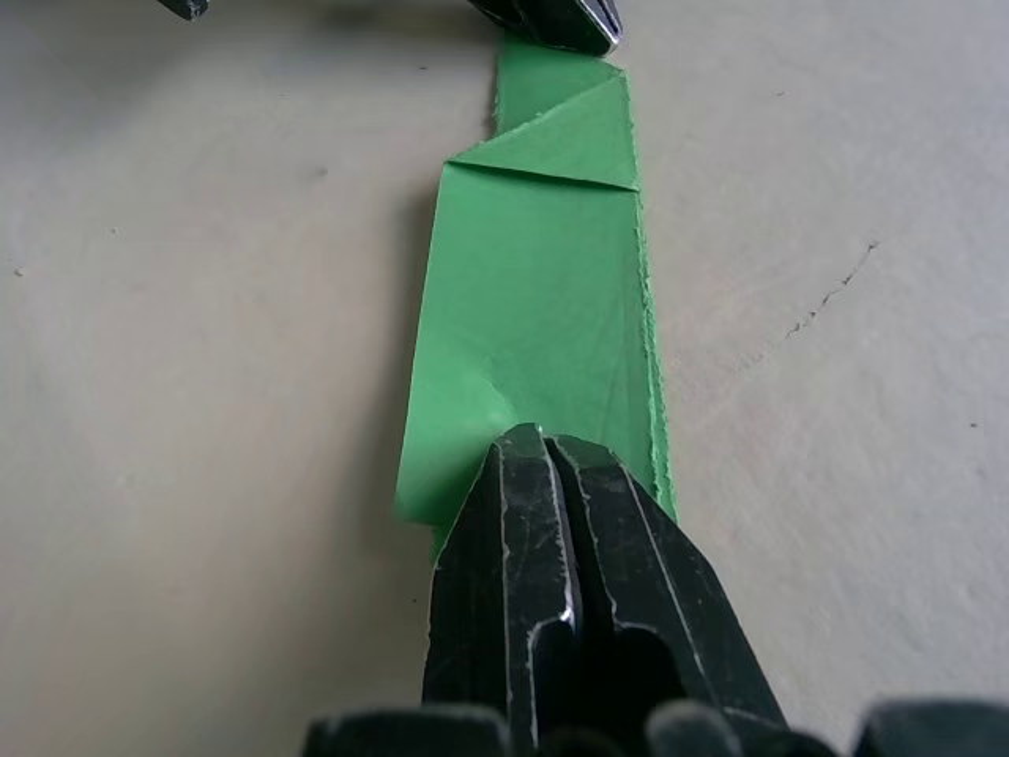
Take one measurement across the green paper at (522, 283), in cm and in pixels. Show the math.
Actual span ≈ 4.4 cm
Edge pixels: (424, 292), (647, 272)
Apparent span = sqrt((647 - 424)^2 + (292 - 272)^2) = 224 px
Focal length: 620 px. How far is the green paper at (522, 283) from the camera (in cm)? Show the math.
Depth = focal length * actual span / apparent span = 620 * 4.4 / 224 = 12.2 cm
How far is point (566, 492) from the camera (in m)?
0.08
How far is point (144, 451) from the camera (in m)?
0.11
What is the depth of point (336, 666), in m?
0.09
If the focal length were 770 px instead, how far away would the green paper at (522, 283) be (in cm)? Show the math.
Depth = focal length * actual span / apparent span = 770 * 4.4 / 224 = 15.1 cm
